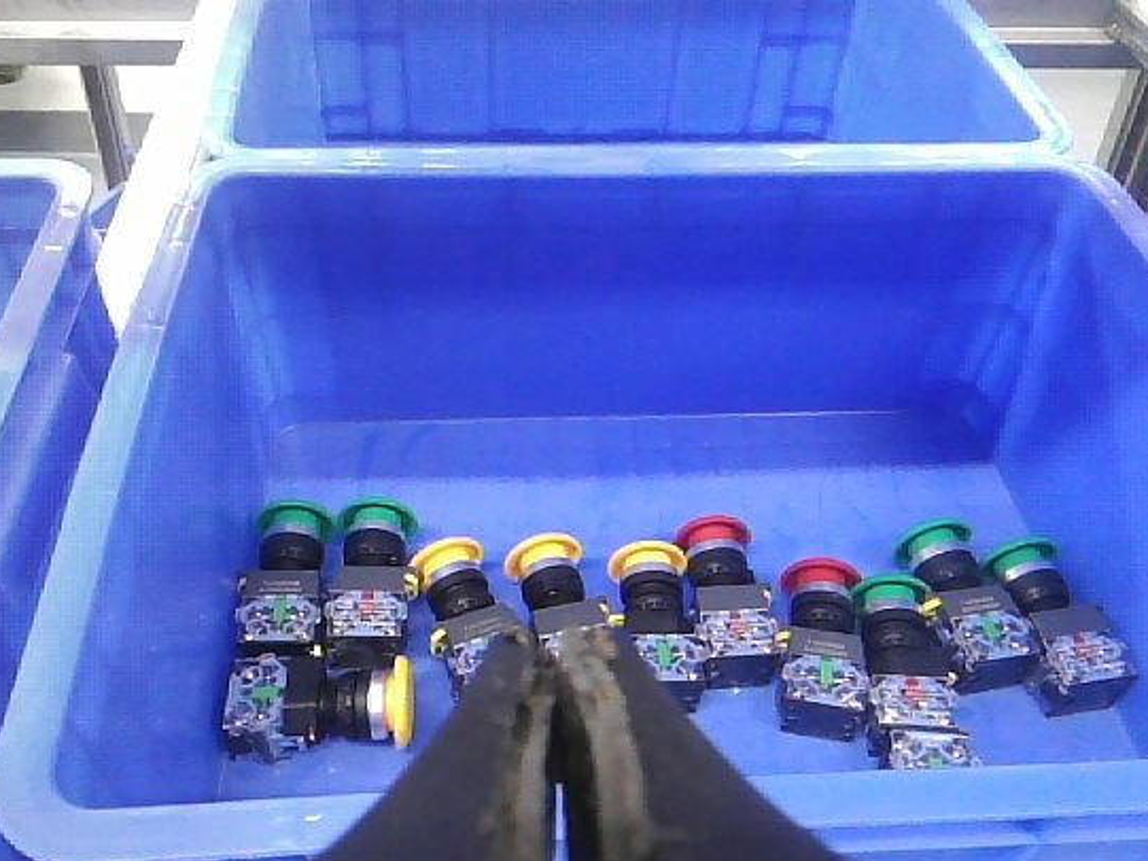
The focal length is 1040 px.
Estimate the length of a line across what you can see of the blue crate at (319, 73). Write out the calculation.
Actual size: about 42.4 cm
Edges: (219, 82), (1030, 82)
Size in the image = 1030 - 219 = 811 px
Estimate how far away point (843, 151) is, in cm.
50.0
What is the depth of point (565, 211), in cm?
49.0
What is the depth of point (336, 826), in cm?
26.3
